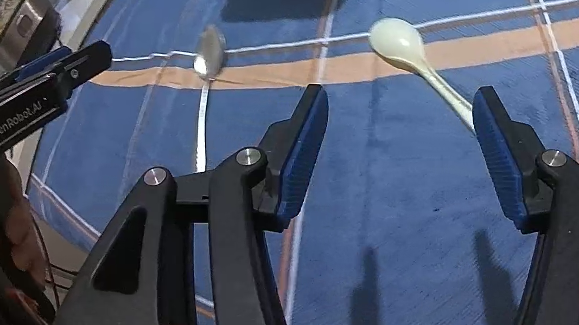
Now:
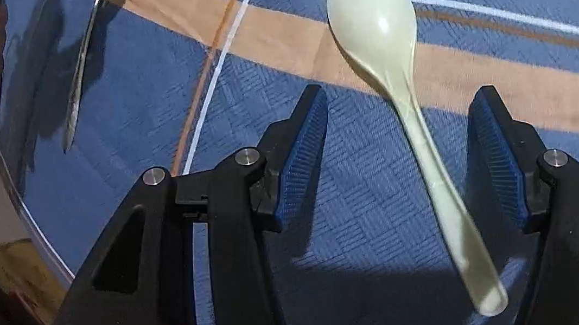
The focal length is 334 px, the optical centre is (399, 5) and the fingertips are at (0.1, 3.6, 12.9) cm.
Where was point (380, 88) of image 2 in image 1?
[411, 67]
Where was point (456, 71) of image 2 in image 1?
[448, 50]
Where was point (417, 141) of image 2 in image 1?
[438, 85]
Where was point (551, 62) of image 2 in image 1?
[497, 29]
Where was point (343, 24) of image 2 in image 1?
[382, 48]
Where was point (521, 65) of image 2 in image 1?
[481, 36]
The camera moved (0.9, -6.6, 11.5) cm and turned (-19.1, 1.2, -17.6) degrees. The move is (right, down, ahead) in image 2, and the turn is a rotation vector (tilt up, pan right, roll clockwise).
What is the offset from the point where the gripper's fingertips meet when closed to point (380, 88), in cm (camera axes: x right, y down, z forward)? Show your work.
Match in image 1: (411, 67)
Lens distortion: small
Corrected for the turn = (411, 67) rotated by (19.1, -1.2, 17.6) degrees = (402, -44)
Disparity in y = -44 - 88 = -132 px
Pixels from centre = -44 - 5 = -49 px
Depth = (focal length * move down - pixels from centre * move ahead) / disparity = (334 * (-6.6) - (-49) * 11.5) / (-132) = (-2204.4 - (-563.5)) / (-132) = -1640.9 / (-132) = 12.4 cm
Right of the camera = (x - centre x) * depth / focal length = (380 - 399) * 12.4 / 334 = -0.7 cm
Down from the camera = (y - centre y) * depth / focal length = (88 - 5) * 12.4 / 334 = 3.1 cm
From the fingertips = (right, down, depth) - fingertips = (-0.7, 3.1, 12.4) - (0.1, 3.6, 12.9) = (-0.8, -0.5, -0.5) cm
Between the fingers? yes
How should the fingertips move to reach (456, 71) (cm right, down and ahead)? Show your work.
Match in image 1: (448, 50)
Lens distortion: small
Corrected for the turn = (448, 50) rotated by (19.1, -1.2, 17.6) degrees = (442, -49)
Disparity in y = -49 - 71 = -120 px
Pixels from centre = -49 - 5 = -54 px
Depth = (focal length * move down - pixels from centre * move ahead) / disparity = (334 * (-6.6) - (-54) * 11.5) / (-120) = (-2204.4 - (-621)) / (-120) = -1583.4 / (-120) = 13.2 cm
Right of the camera = (x - centre x) * depth / focal length = (456 - 399) * 13.2 / 334 = 2.3 cm
Down from the camera = (y - centre y) * depth / focal length = (71 - 5) * 13.2 / 334 = 2.6 cm
From the fingertips = (right, down, depth) - fingertips = (2.3, 2.6, 13.2) - (0.1, 3.6, 12.9) = (2.2, -1.0, 0.3) cm
Between the fingers? maybe
